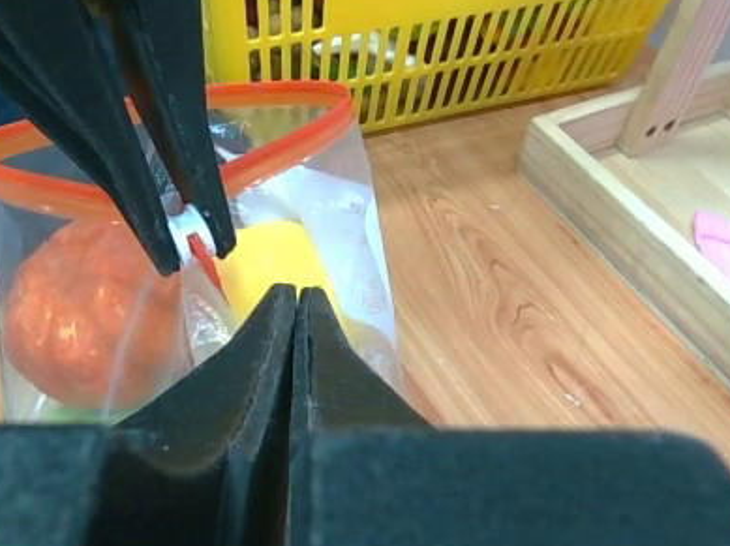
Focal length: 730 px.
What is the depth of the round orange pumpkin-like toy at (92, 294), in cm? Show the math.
True span ≈ 5.9 cm
Edges: (92, 222), (92, 408)
Span in the image = 408 - 222 = 186 px
Distance from the camera = focal length * true span / span in the image = 730 * 5.9 / 186 = 23.2 cm
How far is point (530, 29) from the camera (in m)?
0.569
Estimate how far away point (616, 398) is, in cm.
43.7
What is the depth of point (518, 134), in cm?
61.6
